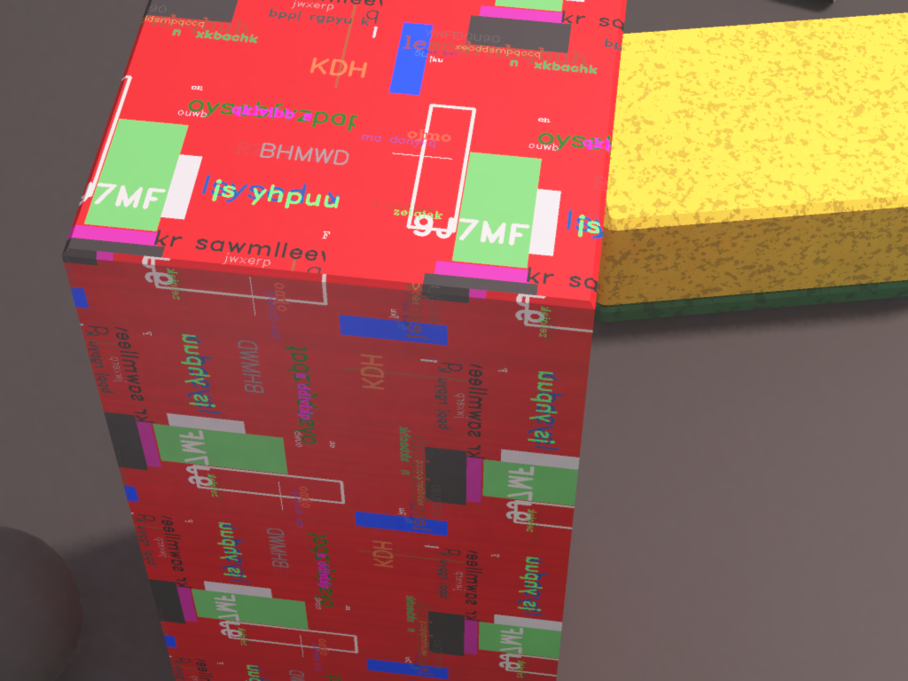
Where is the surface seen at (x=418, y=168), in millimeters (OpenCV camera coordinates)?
(-5, -25, 261)

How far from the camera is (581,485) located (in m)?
0.434

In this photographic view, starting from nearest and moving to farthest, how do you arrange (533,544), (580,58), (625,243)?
(580,58)
(533,544)
(625,243)

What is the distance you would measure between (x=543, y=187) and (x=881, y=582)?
0.198m

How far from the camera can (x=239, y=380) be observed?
0.887 ft

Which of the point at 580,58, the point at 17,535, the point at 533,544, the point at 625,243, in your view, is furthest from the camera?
the point at 625,243

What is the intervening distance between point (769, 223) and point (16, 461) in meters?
0.193

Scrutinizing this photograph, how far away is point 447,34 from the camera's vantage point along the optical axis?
278mm

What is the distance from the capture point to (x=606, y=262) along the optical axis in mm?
444

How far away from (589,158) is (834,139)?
0.204 metres

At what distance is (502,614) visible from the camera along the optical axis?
0.318 meters

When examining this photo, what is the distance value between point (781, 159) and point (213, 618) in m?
0.195

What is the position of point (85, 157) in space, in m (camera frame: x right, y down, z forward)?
(-0.103, -0.051, 0.499)

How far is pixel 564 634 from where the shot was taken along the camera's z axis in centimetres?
40.9

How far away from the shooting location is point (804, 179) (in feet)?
1.448

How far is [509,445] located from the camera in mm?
275

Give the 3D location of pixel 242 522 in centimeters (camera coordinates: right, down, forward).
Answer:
(-3.6, 3.1, 30.4)

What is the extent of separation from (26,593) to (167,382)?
121 mm

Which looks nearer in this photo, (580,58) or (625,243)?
(580,58)

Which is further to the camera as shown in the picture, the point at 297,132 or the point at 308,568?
the point at 308,568

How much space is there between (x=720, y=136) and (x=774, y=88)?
0.076 ft

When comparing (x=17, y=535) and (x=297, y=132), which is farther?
(x=17, y=535)

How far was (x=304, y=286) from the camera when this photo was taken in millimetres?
250
